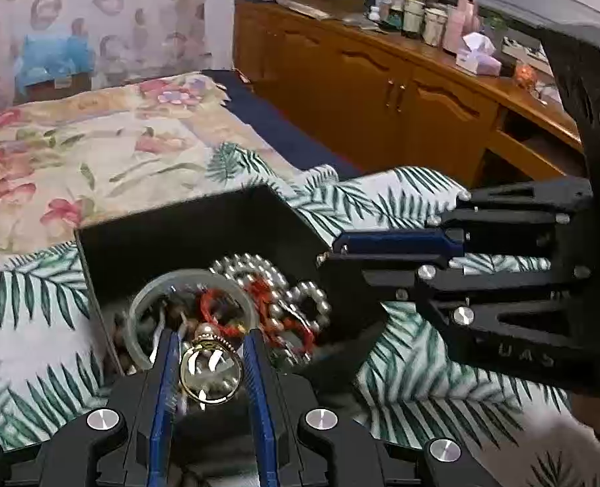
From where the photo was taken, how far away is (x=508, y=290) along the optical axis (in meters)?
0.129

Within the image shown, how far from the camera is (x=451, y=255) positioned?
171 millimetres

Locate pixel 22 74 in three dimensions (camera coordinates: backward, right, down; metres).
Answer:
(-1.412, -1.221, -0.792)

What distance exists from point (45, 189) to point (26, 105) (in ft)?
1.764

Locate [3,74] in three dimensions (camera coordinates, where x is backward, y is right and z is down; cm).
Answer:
(-137.7, -131.3, -80.1)

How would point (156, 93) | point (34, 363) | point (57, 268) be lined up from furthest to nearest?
point (156, 93) > point (57, 268) > point (34, 363)

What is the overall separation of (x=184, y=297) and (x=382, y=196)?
23.3 centimetres

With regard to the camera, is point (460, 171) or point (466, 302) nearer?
point (466, 302)

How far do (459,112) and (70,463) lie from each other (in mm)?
1362

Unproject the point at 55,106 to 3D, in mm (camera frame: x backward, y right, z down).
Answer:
(-1049, -742, -438)

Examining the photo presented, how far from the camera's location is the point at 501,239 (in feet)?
0.573

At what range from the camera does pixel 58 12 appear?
1.400m

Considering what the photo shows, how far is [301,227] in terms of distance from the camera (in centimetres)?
24.5

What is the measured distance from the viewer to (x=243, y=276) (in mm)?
263

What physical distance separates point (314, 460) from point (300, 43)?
185.1 centimetres

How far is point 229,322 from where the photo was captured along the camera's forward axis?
0.726ft

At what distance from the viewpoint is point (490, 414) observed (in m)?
0.228

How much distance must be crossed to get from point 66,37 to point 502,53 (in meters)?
1.891

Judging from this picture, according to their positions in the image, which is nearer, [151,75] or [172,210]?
[172,210]

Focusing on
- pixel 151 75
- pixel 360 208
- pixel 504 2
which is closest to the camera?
pixel 360 208

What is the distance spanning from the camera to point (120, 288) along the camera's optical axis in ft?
0.769

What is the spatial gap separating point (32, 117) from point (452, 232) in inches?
48.91

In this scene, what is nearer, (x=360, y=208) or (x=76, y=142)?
(x=360, y=208)
